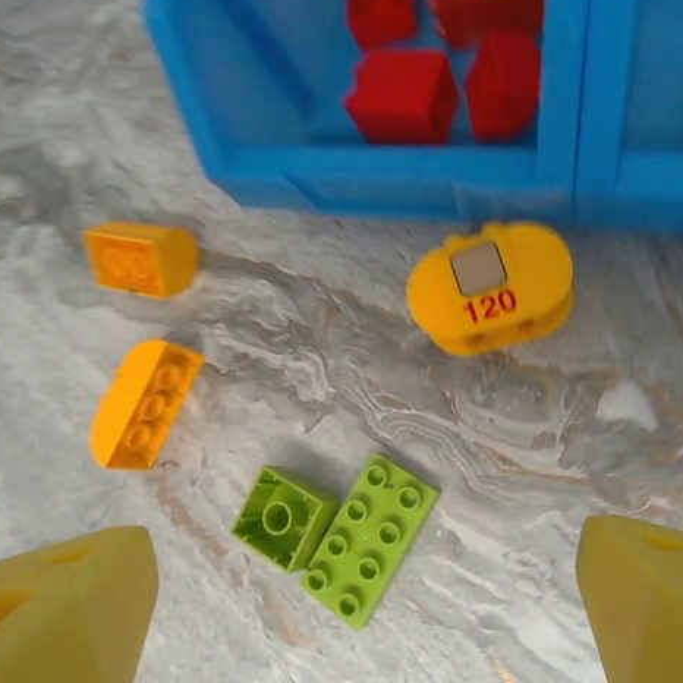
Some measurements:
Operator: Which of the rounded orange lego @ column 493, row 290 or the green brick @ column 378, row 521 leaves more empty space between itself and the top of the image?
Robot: the green brick
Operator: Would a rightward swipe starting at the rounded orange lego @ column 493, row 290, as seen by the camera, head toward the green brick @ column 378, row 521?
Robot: no
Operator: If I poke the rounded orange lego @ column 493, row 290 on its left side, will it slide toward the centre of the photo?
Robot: no
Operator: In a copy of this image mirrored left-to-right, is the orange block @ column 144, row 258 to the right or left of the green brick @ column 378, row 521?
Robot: right
